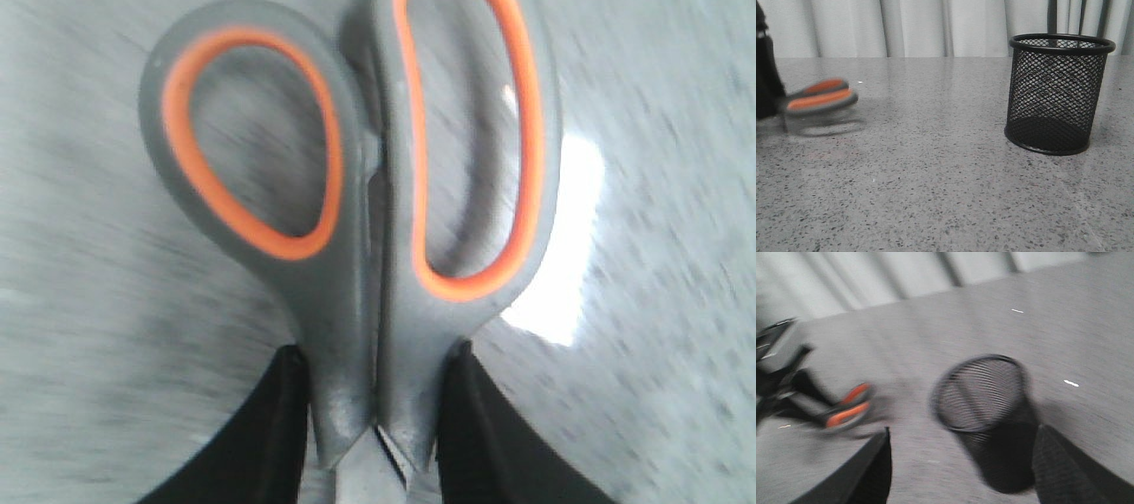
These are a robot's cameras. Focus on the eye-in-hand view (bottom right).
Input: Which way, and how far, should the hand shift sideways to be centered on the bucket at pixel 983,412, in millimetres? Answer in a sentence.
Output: Compared with the fingertips, the bucket at pixel 983,412 sits off to the side by 24 millimetres to the right.
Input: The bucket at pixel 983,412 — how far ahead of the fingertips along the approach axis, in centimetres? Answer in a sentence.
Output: Along the tool axis, the bucket at pixel 983,412 sits beyond the tool tip by 19.8 centimetres.
